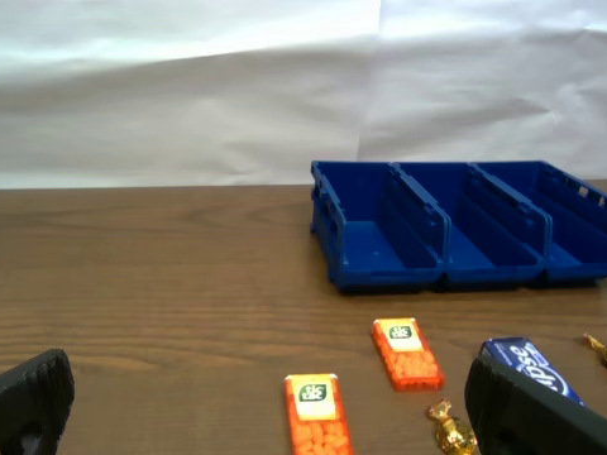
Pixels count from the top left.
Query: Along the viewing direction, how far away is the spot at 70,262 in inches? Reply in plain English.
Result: About 16.5 in.
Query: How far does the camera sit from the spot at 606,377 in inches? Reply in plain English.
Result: Roughly 13.5 in.
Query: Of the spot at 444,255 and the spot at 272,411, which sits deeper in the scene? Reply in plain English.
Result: That's the spot at 444,255.
